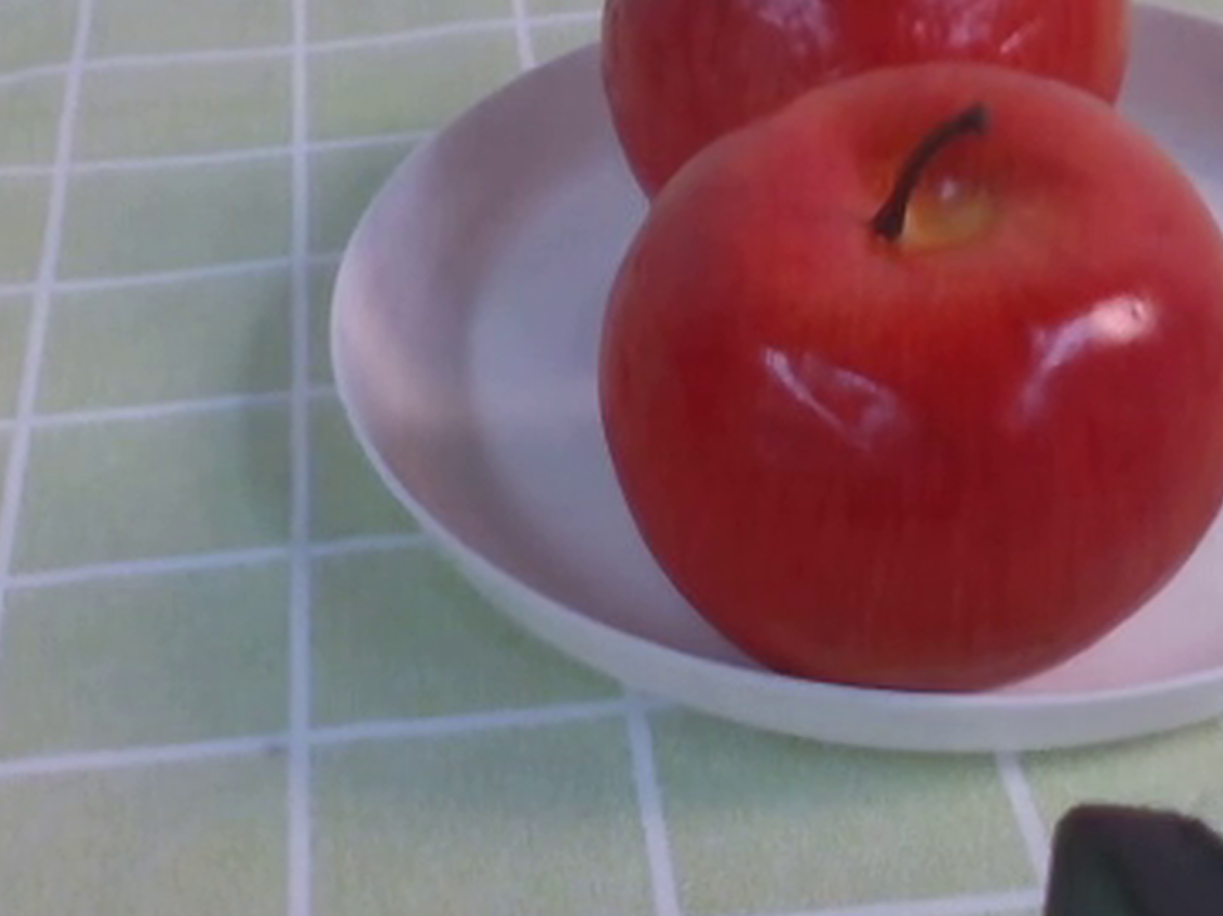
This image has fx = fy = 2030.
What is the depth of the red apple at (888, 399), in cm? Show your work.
Physical size ~ 7.8 cm
Endpoints: (640, 524), (1220, 234)
Size in the image = sqrt((1220 - 640)**2 + (524 - 234)**2) = 648 px
Distance = focal length * physical size / size in the image = 2030 * 7.8 / 648 = 24.4 cm
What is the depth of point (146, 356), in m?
0.357
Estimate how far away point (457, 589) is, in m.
0.305
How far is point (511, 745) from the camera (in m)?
0.281
